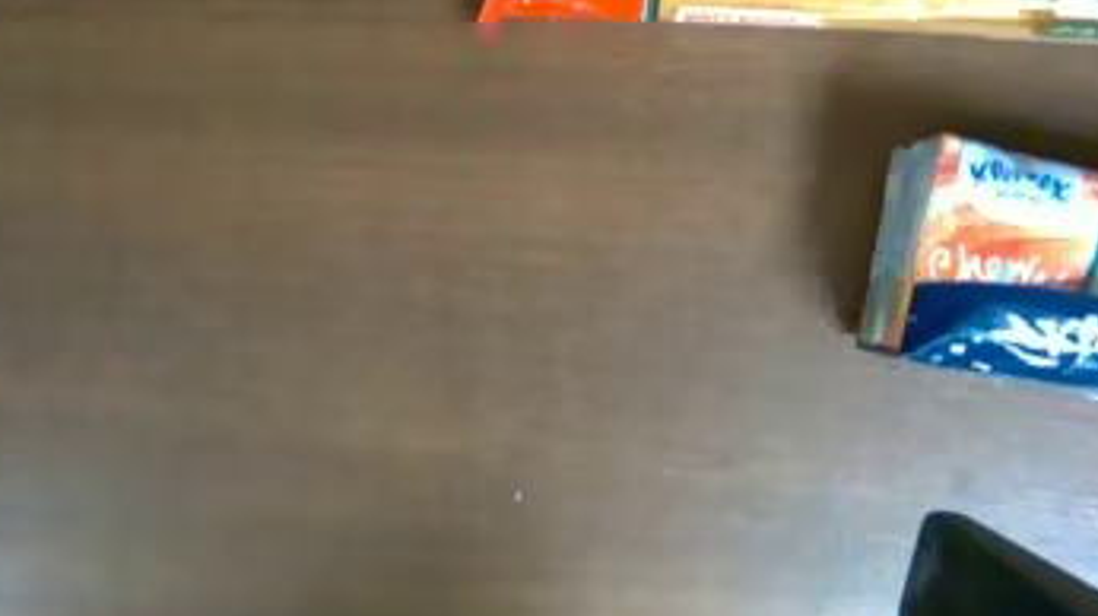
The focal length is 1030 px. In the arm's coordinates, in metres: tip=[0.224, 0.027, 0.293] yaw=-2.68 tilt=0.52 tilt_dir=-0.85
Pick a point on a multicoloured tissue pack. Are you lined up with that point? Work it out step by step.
Multicoloured tissue pack: pixel (1061, 277)
Going straight down, the gripper lands at: (519, 332)
Error right in the image ≈ 0.166 m
Error up in the image ≈ 0.024 m
Image right, in the arm's axes = (cos(yaw), sin(yaw)) = (cos(-2.68), sin(-2.68)) = (-0.895, -0.445)
Image up, in the arm's axes = (-sin(yaw), cos(yaw)) = (0.445, -0.895)
Move = error right · image right + error up · image up = 0.166 · (-0.895, -0.445) + 0.024 · (0.445, -0.895) = (-0.138, -0.095) m
New position = tip + move = (0.224, 0.027) + (-0.138, -0.095) = (0.086, -0.068) m
Length of the move = √((-0.138)² + (-0.095)²) = 0.168 m
Lined up (within 0.02 m)? 0.168 ≥ 0.02, so no
